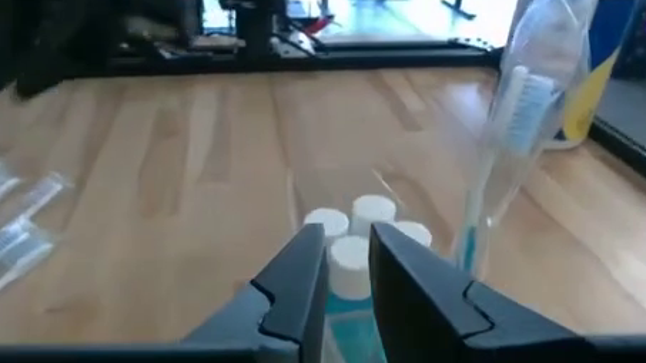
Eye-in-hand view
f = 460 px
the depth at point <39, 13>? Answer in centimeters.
26.1 centimeters
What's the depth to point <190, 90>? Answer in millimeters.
583 millimeters
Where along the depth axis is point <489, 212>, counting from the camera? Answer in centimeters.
18.7 centimeters
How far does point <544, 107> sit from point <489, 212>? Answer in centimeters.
4.5 centimeters
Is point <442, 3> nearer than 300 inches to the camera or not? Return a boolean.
True
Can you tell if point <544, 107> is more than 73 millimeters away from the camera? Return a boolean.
True
